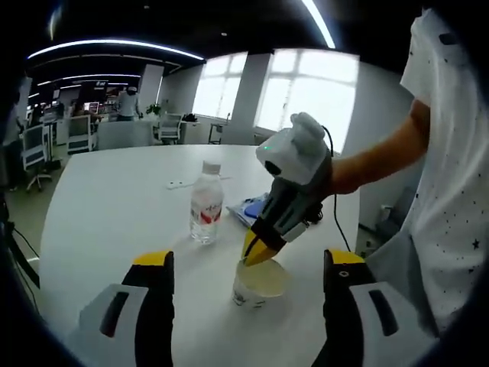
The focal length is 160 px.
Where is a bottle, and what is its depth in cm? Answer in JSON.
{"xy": [208, 195], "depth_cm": 27.1}
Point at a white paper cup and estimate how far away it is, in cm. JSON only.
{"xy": [260, 283], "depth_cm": 17.1}
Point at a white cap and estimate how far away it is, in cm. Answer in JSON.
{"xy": [209, 167], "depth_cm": 26.2}
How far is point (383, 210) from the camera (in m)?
1.348
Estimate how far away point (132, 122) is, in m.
0.845
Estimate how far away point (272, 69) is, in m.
2.604
